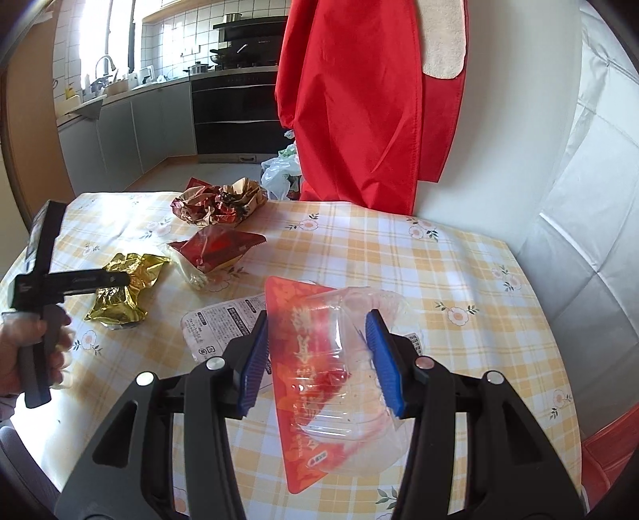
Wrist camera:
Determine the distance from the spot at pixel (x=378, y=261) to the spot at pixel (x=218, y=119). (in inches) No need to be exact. The direct distance between the spot at pixel (x=378, y=261) and the spot at pixel (x=218, y=119) works out to 72 inches.
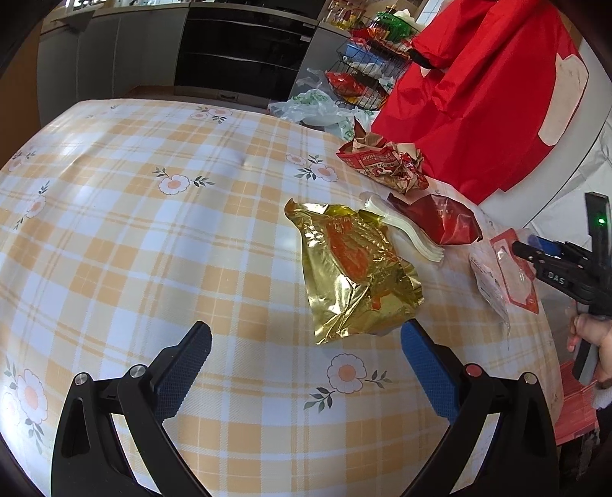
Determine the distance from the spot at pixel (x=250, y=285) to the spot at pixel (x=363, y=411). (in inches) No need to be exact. The direct distance between the spot at pixel (x=250, y=285) and the spot at pixel (x=363, y=411) works out to 5 inches.
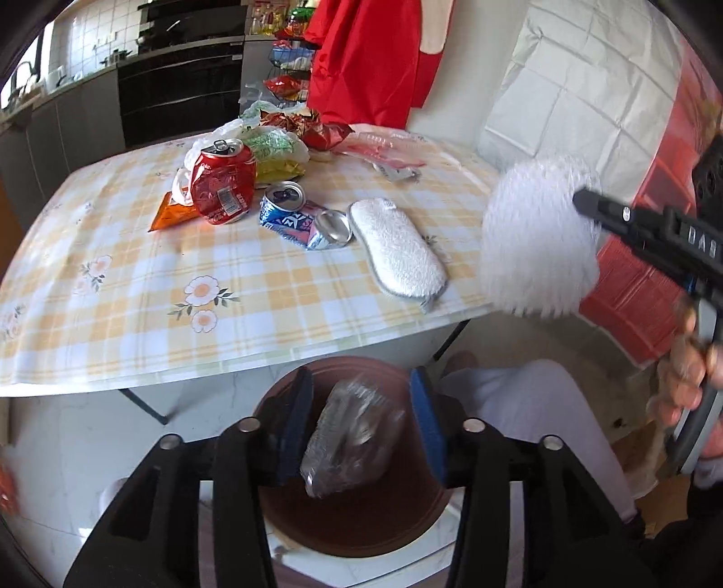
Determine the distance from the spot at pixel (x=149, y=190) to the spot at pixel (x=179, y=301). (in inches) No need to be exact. The direct distance between the spot at pixel (x=149, y=190) and the spot at pixel (x=179, y=301) works out to 11 inches.
